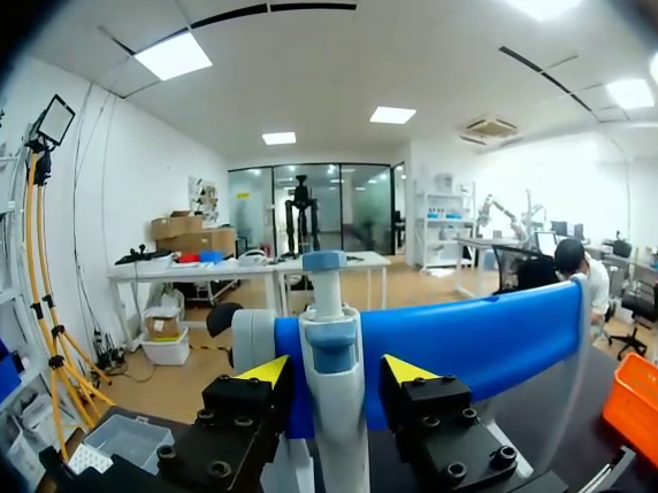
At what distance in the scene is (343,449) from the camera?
7.7 cm

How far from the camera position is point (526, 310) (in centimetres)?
12.3

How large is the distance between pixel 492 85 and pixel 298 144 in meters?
3.909

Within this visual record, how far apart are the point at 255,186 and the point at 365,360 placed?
19.653 ft

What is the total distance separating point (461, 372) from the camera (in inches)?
4.43

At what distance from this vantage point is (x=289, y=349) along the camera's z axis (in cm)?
10.9

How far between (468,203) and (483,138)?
4.571 ft

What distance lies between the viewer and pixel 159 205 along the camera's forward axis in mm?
2706

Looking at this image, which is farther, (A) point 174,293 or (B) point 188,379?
(A) point 174,293

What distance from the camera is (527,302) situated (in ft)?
0.412

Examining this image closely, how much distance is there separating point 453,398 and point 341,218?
19.041 feet

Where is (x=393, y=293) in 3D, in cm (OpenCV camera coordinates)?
(87.8, 63.1, 317.9)

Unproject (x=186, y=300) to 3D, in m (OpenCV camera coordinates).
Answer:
(-1.856, 0.665, 2.744)

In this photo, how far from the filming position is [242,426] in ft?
0.189

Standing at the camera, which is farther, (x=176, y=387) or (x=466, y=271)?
(x=466, y=271)

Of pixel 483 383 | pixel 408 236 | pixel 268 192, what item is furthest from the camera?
pixel 268 192

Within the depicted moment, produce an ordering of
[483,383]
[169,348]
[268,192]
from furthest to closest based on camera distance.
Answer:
1. [268,192]
2. [169,348]
3. [483,383]

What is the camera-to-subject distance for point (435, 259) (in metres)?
4.262

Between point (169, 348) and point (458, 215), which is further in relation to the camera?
point (458, 215)

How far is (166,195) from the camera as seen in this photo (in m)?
2.869

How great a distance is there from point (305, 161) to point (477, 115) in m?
3.901

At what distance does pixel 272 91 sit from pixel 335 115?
1.203 m

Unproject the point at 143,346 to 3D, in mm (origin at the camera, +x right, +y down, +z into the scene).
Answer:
(-1486, 748, 1399)
